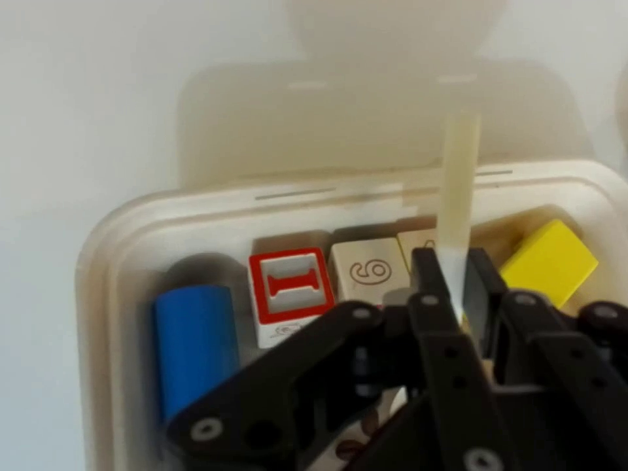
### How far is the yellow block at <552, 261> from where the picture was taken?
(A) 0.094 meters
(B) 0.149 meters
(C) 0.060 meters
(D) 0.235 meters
(D)

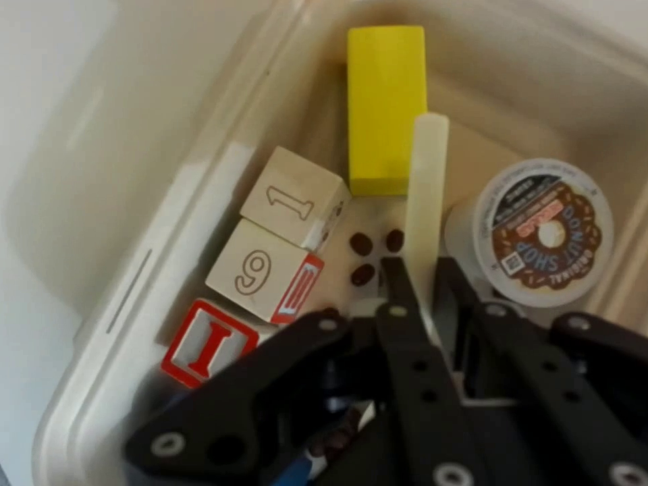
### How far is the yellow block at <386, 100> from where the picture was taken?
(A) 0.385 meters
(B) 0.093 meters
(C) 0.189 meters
(C)

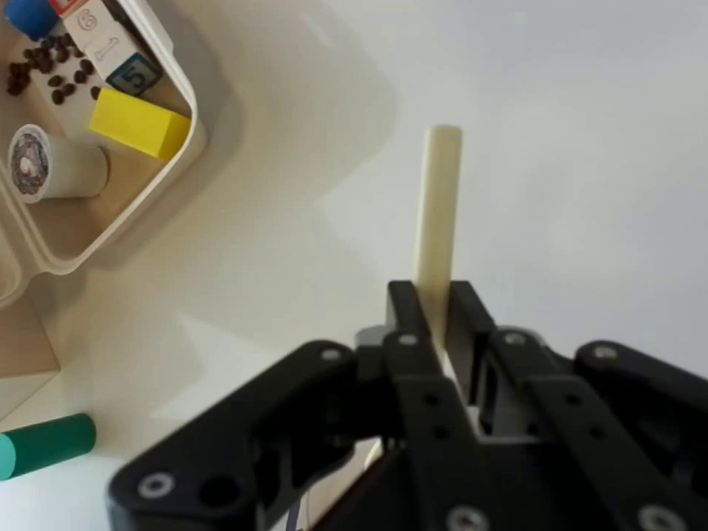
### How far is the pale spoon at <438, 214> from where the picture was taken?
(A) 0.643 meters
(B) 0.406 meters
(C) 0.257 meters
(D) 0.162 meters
(D)

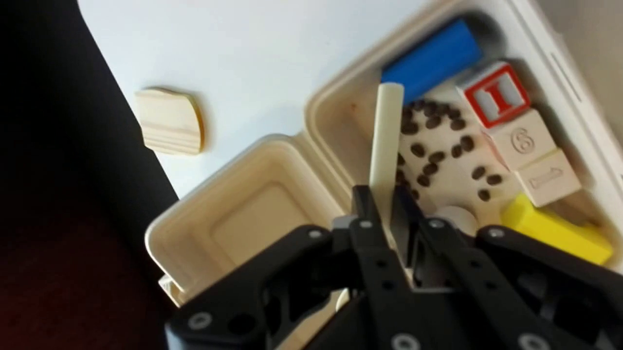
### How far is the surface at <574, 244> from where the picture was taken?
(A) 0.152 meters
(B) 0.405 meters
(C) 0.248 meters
(C)

